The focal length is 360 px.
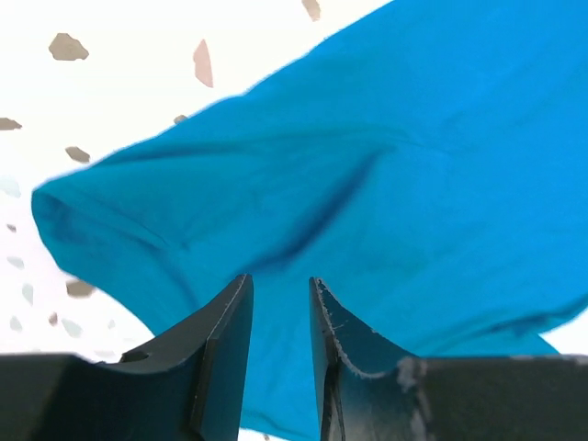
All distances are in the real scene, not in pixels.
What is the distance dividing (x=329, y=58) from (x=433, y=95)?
7.7 cm

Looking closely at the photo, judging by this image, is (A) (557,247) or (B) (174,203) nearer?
(B) (174,203)

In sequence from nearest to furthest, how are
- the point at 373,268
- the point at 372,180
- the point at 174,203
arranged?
the point at 174,203 → the point at 372,180 → the point at 373,268

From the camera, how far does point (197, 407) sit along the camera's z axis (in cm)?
6.5

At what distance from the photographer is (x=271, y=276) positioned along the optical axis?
26.1 centimetres

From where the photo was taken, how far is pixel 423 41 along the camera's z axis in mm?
233

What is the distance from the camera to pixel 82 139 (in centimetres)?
21.2

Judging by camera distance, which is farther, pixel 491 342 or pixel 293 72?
pixel 491 342

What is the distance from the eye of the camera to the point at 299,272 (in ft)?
0.867

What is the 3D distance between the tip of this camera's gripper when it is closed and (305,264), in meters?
0.116

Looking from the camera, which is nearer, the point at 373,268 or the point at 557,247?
the point at 373,268

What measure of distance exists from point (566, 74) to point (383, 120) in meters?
0.146

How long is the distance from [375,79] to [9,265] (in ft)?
0.864

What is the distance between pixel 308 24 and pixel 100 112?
13.6 cm

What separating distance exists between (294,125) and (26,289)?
206mm

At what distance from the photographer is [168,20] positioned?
20.3 centimetres

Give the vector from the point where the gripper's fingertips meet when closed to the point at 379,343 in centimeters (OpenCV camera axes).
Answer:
(2.6, 0.3, -6.7)

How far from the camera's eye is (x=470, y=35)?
238mm

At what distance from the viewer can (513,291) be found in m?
0.310

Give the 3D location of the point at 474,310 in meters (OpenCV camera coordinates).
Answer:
(0.151, 0.075, 0.307)

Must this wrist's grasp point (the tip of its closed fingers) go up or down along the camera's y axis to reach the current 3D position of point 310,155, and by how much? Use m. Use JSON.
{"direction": "up", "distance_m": 0.069}

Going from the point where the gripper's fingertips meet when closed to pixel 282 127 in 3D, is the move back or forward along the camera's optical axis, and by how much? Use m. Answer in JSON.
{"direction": "forward", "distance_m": 0.081}

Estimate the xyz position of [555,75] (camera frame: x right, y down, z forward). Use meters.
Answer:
(0.186, -0.108, 0.258)

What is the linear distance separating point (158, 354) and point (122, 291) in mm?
197

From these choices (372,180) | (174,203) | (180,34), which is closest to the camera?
(180,34)

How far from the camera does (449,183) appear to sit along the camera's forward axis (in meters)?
0.267

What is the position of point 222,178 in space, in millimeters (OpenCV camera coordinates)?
(-50, -29, 232)
